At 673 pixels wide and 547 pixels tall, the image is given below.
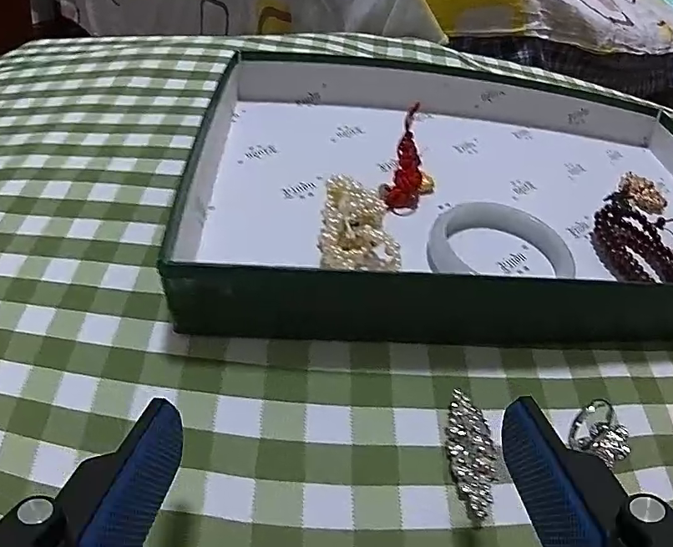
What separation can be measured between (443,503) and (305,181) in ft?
0.562

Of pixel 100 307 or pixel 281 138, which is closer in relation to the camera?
pixel 100 307

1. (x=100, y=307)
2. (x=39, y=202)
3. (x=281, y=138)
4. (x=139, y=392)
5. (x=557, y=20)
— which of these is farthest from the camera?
(x=557, y=20)

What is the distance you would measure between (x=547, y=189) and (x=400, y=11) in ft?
1.081

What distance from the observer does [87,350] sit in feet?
0.554

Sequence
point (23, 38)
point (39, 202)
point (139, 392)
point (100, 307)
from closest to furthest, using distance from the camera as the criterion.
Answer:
point (139, 392)
point (100, 307)
point (39, 202)
point (23, 38)

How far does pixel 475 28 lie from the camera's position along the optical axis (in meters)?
0.570

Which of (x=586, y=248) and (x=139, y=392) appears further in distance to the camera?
(x=586, y=248)

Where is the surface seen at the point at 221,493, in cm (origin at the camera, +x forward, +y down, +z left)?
(13.7, 6.3, 3.3)

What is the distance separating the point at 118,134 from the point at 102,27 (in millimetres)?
1254

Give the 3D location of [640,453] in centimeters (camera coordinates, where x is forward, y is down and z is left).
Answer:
(15.6, 6.5, -11.1)

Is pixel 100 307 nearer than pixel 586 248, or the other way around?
pixel 100 307

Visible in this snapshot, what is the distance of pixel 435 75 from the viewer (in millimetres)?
323

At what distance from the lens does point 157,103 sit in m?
0.320

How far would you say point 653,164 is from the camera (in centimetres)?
33.3

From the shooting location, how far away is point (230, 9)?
729 mm

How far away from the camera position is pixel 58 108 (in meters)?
0.310

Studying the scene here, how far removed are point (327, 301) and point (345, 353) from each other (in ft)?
0.080

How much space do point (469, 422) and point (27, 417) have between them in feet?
0.476

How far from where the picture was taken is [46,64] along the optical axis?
36.4cm

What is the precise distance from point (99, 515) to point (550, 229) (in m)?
0.226

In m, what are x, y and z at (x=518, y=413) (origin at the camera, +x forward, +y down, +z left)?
(0.103, 0.030, -0.039)

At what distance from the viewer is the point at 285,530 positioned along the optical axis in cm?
13.1
